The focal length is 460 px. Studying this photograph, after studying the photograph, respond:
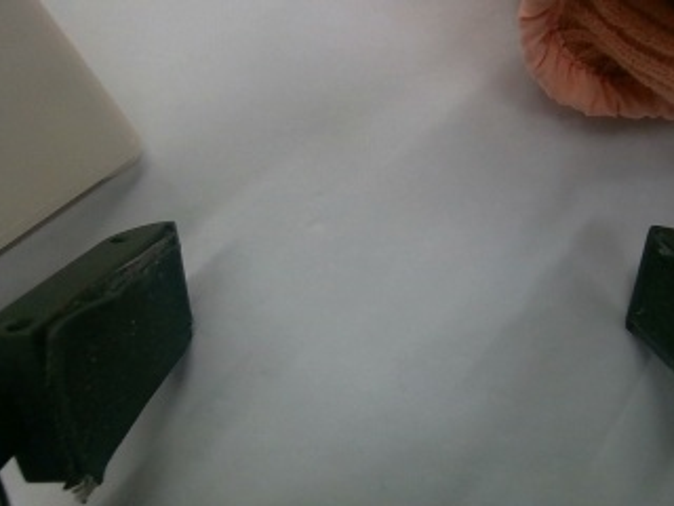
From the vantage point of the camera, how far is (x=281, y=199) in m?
0.108

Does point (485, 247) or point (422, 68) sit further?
point (422, 68)

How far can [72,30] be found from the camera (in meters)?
0.133

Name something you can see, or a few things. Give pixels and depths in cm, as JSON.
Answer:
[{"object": "cuff", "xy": [660, 57], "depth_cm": 8.5}]

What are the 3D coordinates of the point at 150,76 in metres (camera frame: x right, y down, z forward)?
(-0.049, -0.046, 0.125)

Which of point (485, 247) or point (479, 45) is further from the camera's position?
point (479, 45)

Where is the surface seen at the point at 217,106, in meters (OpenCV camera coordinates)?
(-0.030, -0.037, 0.120)

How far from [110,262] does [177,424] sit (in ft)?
0.122

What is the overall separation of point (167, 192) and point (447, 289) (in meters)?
0.068

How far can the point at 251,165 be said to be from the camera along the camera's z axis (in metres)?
0.112

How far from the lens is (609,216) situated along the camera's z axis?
0.333 feet

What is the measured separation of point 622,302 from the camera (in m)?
0.093

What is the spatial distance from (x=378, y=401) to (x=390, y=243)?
34 millimetres

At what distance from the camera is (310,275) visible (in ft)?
0.330

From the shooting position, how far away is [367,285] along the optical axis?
99 mm

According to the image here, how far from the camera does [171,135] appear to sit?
0.384 ft

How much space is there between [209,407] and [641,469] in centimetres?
8.3

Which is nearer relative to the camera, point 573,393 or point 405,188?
point 573,393
